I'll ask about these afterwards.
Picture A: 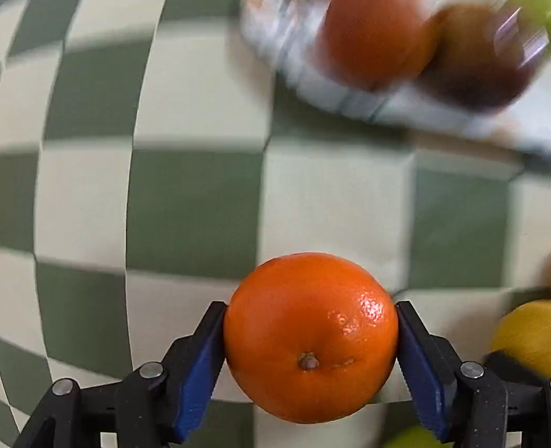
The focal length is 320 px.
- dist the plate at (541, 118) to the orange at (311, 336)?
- 19.8 centimeters
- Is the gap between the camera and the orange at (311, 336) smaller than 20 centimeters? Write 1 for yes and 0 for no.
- 1
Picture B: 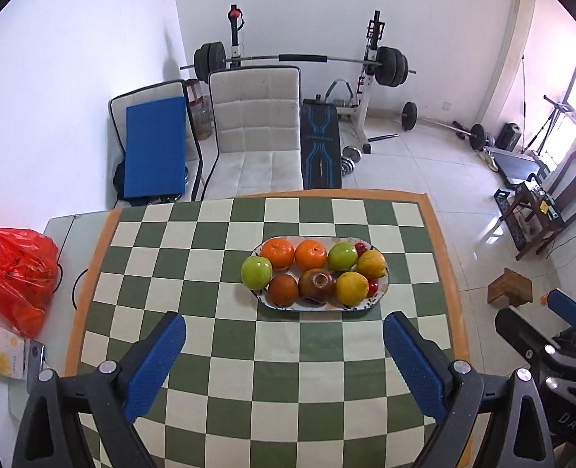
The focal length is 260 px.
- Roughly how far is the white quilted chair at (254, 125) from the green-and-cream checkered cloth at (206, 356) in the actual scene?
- 99.6 centimeters
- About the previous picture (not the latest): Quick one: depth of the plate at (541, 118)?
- 14.6 centimeters
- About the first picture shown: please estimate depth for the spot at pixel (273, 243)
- 16.9 centimeters
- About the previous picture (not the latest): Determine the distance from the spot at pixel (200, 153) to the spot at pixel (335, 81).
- 8.0 centimeters
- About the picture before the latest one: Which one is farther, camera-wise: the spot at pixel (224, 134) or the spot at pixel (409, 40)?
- the spot at pixel (224, 134)
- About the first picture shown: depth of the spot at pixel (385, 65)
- 12.2 centimeters
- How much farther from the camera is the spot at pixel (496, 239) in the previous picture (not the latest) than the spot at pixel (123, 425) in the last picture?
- 12.2 centimeters
